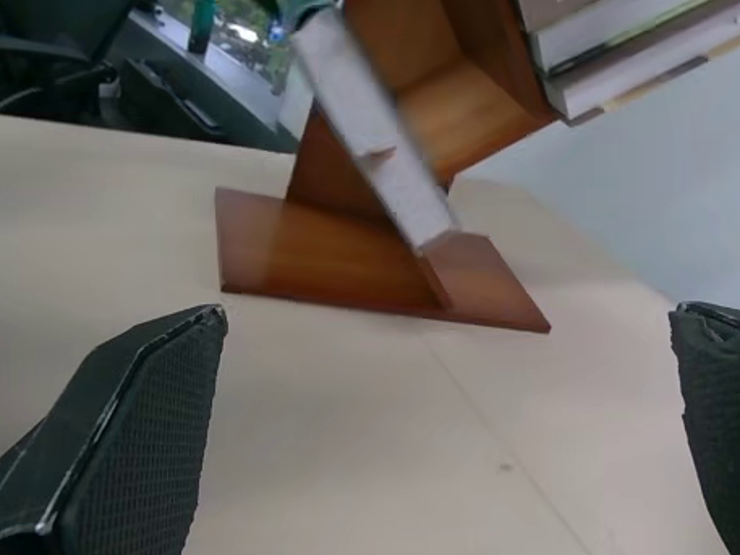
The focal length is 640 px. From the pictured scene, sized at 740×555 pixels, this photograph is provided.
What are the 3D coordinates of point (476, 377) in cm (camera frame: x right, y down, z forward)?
(7.9, 7.4, 47.2)

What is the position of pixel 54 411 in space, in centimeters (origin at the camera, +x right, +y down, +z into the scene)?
(-3.4, 1.5, 7.1)

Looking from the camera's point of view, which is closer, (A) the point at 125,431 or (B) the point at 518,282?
(A) the point at 125,431

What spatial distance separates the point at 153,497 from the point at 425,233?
1.104 ft

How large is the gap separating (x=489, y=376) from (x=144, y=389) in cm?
42.5

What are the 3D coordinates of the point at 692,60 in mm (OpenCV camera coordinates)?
(219, -147, 423)

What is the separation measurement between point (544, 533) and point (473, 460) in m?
0.06

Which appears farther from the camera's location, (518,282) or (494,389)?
(518,282)

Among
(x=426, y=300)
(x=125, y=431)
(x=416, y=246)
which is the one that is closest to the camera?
(x=125, y=431)

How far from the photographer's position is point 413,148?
0.38 meters

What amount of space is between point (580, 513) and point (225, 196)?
0.39 metres

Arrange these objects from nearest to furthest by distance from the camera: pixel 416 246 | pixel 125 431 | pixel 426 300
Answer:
1. pixel 125 431
2. pixel 416 246
3. pixel 426 300

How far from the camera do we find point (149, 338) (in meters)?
0.08

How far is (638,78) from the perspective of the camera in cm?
42.8

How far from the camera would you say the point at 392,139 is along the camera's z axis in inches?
14.62

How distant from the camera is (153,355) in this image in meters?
0.08

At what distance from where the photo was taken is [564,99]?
425 mm

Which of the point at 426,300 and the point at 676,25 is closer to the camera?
the point at 676,25

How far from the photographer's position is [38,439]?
2.65 inches

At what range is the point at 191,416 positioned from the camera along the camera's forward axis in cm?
8.9

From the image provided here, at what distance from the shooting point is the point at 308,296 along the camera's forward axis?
48.2 cm

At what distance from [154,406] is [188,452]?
13 mm

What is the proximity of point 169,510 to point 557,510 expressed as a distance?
34.9cm
